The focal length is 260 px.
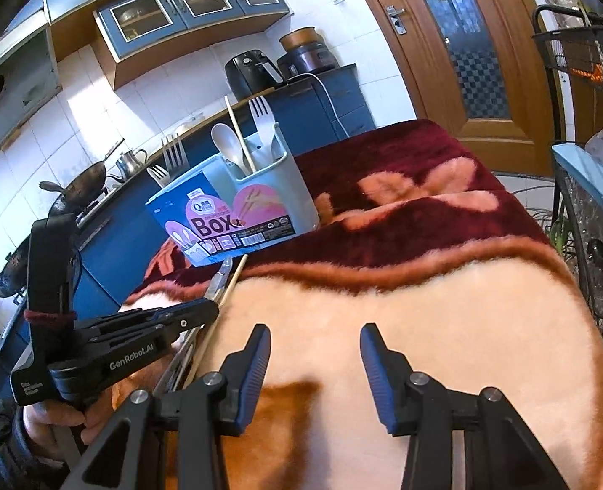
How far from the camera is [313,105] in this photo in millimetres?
1126

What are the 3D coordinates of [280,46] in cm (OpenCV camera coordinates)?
(-16.9, -140.1, 142.2)

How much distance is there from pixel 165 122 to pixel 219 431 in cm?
146.5

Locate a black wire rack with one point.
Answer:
[586,224]

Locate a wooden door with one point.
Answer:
(460, 57)

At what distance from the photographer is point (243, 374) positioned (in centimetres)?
8.0

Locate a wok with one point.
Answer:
[81,182]

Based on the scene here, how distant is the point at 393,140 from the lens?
0.382m

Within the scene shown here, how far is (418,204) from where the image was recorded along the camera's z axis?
210 millimetres

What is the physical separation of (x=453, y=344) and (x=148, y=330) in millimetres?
176

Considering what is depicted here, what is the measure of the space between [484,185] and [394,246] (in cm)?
14.0

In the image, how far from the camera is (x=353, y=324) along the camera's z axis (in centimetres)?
15.2

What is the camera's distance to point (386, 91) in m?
1.257

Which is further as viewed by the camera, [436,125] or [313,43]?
[313,43]

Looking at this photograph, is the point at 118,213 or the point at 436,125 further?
the point at 118,213

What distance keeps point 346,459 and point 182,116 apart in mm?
1519

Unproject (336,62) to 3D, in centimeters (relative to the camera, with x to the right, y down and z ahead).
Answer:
(18.8, -109.8, 125.4)

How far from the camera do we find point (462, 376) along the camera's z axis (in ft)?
0.306

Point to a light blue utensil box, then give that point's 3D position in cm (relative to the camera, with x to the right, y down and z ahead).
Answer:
(245, 207), at (-5.6, -3.8, 25.6)

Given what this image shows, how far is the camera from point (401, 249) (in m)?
0.182

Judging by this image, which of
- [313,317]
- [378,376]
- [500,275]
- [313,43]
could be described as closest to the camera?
[378,376]
